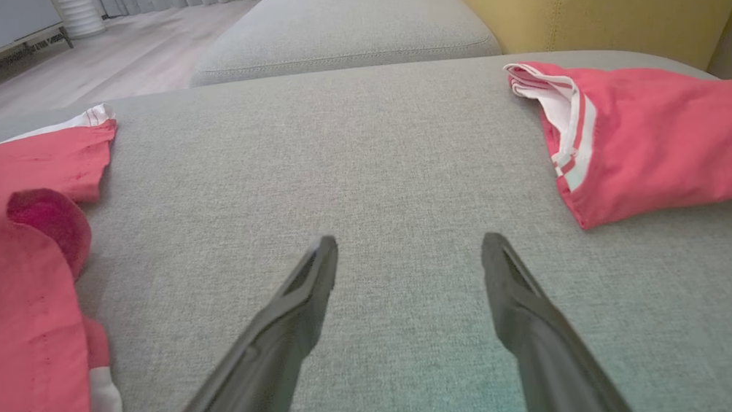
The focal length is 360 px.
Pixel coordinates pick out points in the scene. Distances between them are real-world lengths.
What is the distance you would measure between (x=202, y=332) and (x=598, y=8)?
2.034 ft

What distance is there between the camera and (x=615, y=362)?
5.05 inches

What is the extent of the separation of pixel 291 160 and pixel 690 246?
9.21 inches

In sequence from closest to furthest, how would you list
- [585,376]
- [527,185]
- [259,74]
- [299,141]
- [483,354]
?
[585,376]
[483,354]
[527,185]
[299,141]
[259,74]

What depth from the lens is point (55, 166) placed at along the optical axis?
266 millimetres

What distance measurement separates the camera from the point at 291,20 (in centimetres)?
69.8

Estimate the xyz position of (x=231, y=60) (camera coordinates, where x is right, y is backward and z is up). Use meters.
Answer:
(-0.227, -0.642, 0.248)

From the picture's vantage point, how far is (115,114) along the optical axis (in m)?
0.339

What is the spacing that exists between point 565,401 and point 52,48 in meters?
3.787

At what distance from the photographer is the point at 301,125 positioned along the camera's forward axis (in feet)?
0.943

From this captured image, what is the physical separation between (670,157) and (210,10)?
3.799m

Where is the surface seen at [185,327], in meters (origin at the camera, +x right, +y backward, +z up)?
(-0.080, -0.166, -0.054)

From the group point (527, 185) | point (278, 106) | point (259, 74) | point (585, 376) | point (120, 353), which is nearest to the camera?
point (585, 376)

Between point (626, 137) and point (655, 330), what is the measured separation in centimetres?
10.8

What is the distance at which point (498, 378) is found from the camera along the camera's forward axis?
0.433 feet

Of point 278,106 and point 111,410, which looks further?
point 278,106

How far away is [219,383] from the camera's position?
0.065m

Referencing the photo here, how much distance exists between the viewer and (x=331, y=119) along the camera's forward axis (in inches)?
11.36

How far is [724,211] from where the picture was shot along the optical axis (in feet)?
0.563

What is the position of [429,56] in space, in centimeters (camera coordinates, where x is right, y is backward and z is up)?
(10.7, -60.8, 25.3)

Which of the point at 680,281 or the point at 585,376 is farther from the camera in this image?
the point at 680,281

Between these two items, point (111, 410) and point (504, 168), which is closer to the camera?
point (111, 410)

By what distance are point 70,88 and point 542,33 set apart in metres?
2.217
